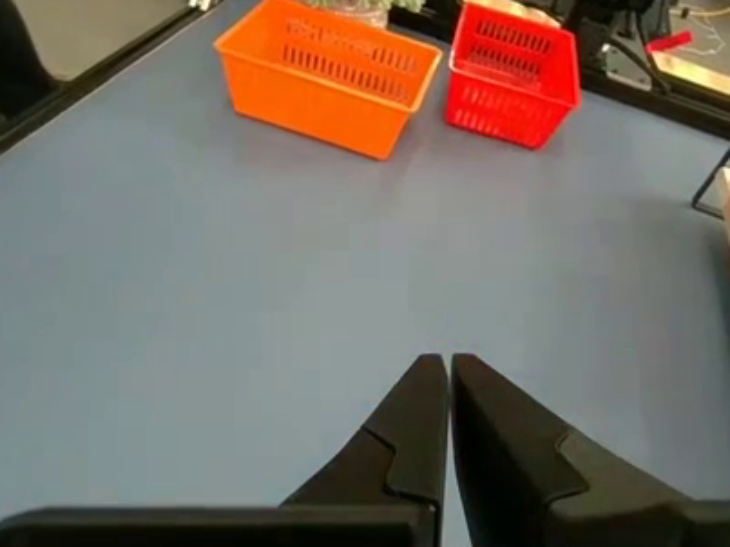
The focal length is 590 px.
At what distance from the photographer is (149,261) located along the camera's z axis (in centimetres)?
35.0

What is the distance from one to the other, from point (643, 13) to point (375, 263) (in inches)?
16.74

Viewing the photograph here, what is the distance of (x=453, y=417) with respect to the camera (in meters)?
0.091

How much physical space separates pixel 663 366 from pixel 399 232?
0.630 ft

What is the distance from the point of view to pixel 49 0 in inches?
84.16

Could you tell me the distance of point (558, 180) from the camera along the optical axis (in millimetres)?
481

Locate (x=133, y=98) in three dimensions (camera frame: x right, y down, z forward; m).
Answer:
(-0.172, -0.130, 0.455)

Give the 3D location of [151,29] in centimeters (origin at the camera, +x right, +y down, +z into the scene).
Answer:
(-18.5, -21.2, 52.9)

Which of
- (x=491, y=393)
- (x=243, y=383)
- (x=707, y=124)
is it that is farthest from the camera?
(x=707, y=124)

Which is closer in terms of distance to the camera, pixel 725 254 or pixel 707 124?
pixel 725 254

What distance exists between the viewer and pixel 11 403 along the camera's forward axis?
0.279 m

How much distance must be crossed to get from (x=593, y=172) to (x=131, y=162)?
364mm

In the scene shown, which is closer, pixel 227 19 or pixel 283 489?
pixel 283 489

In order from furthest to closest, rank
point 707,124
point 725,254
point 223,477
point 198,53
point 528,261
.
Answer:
point 707,124 > point 198,53 > point 725,254 > point 528,261 > point 223,477

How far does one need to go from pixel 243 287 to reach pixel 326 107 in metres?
0.157

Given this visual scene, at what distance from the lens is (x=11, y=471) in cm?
25.9

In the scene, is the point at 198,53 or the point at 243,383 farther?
the point at 198,53

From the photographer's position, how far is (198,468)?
10.72 inches

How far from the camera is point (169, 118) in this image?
0.446 meters

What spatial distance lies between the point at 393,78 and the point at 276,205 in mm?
175

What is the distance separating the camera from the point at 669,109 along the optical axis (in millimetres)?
590

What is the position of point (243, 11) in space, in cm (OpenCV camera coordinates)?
(-11.6, -25.3, 58.2)

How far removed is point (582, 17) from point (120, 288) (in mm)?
513
